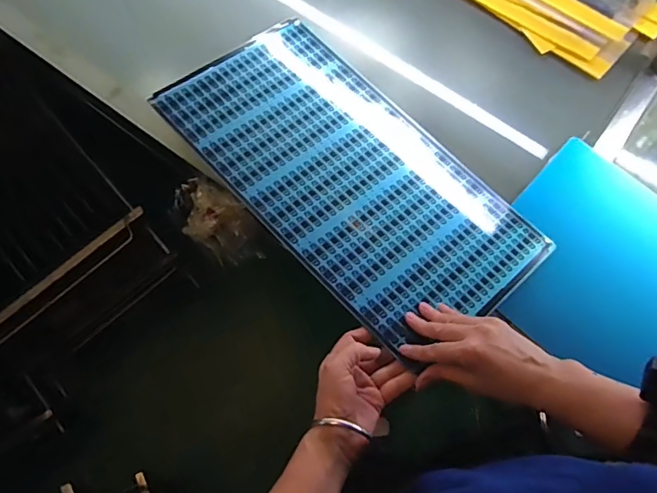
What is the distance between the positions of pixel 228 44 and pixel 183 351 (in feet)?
2.779

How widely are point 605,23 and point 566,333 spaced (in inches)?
17.81

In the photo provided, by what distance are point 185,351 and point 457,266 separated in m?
0.996

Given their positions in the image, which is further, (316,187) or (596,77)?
(596,77)

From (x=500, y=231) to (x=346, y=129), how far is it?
0.787 ft

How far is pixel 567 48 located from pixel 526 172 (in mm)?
269

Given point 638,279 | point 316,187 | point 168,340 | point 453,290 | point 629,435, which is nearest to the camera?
point 629,435

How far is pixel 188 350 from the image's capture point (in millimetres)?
1352

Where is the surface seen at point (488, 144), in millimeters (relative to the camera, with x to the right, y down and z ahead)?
(322, -204, 972)

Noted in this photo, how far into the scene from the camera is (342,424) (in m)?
0.434

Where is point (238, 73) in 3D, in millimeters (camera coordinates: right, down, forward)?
(-123, -236, 679)

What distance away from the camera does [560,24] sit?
71.0 centimetres

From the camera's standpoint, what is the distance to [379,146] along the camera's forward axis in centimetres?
64.0

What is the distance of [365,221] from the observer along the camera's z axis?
583 millimetres

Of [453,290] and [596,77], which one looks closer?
[453,290]

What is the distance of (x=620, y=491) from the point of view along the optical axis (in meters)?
0.251

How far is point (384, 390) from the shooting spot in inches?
19.01

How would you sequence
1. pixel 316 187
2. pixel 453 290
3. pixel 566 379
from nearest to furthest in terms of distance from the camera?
pixel 566 379, pixel 453 290, pixel 316 187

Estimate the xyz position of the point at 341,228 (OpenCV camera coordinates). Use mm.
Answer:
(16, -21, 575)

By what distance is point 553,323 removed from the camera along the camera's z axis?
736 mm

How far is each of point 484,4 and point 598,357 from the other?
0.557 metres

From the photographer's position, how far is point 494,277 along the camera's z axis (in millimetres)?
557

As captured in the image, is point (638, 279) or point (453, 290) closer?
point (453, 290)
